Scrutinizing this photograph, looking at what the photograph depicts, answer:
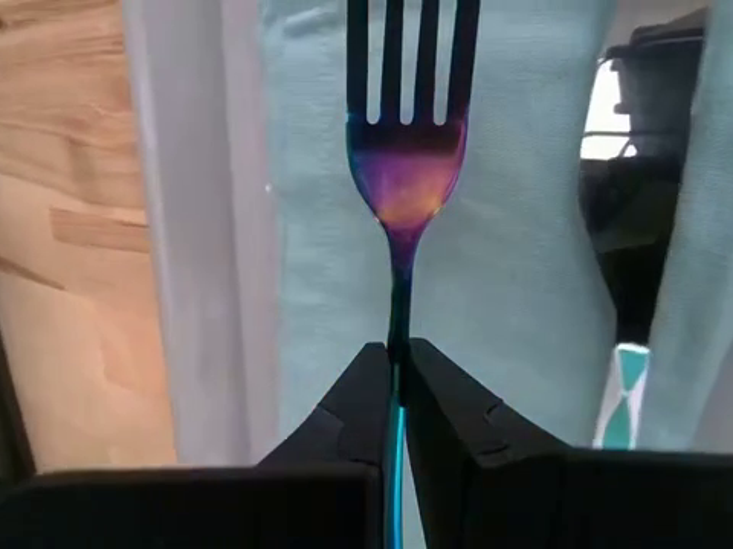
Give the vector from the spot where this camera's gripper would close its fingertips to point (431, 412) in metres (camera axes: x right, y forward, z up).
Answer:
(0.004, -0.034, -0.002)

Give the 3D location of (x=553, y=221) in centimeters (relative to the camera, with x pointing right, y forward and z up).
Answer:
(4.3, 11.5, 1.2)

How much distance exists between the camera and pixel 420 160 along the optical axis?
0.098 meters

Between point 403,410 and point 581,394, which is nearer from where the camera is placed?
point 403,410

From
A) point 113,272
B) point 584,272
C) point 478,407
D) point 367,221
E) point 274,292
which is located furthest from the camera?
point 113,272

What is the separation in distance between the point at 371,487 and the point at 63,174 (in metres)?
0.237

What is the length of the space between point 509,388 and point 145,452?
0.676ft

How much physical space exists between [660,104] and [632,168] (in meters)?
0.013

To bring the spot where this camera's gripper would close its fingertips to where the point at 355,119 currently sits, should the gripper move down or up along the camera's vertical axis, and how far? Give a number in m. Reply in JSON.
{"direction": "up", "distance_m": 0.049}

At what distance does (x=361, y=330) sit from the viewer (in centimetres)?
15.1

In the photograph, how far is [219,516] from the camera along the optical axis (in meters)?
0.034

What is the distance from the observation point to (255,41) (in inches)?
5.50

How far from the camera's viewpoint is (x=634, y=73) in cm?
9.9

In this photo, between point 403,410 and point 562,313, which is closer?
point 403,410

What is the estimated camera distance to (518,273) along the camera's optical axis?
0.123m

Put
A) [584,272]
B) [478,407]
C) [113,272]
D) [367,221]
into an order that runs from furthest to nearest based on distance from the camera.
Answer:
[113,272], [367,221], [584,272], [478,407]

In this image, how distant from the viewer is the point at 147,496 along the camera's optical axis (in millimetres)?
33

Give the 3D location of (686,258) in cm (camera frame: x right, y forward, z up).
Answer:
(6.6, 10.5, 0.3)

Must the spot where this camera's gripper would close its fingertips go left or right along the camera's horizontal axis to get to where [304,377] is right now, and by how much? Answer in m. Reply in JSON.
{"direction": "left", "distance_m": 0.027}

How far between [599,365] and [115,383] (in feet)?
0.753

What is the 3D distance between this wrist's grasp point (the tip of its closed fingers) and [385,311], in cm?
3.6

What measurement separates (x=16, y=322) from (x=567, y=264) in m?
0.311

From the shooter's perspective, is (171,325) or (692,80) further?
(171,325)

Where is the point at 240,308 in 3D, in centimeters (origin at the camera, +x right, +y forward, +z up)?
(-4.5, 17.3, -1.2)

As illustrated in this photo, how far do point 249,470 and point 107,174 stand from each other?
0.201 meters

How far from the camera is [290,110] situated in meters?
0.138

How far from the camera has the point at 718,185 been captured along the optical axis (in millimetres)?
99
